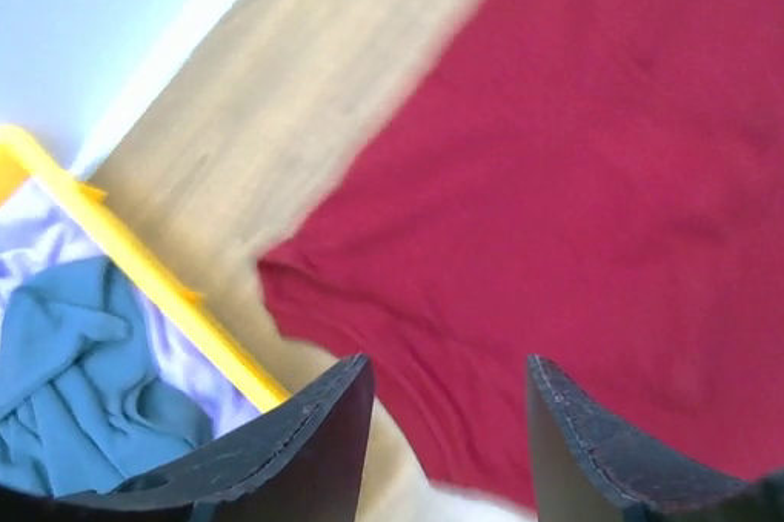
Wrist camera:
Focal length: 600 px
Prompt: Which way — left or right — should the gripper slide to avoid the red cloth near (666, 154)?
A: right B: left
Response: B

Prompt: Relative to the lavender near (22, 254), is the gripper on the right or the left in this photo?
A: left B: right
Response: B

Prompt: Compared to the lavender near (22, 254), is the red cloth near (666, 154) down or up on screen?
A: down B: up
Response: B

